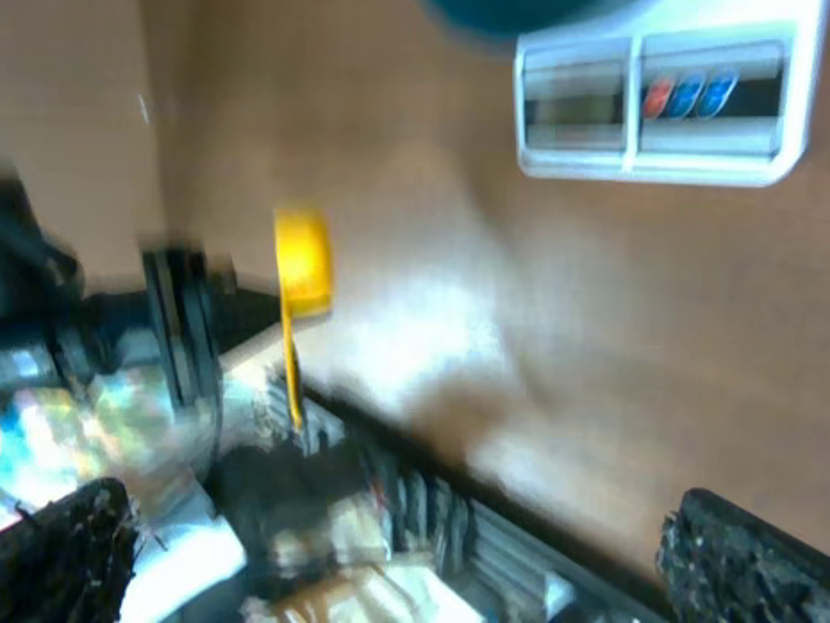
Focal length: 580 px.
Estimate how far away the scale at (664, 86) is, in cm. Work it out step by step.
Real size ≈ 15.6 cm
Edge pixels: (514, 83), (814, 83)
Size in pixels = 814 - 514 = 300 px
Depth = focal length * real size / size in pixels = 580 * 15.6 / 300 = 30.2 cm
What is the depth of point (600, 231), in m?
0.350
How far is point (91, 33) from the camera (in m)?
0.820
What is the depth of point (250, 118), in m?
0.668
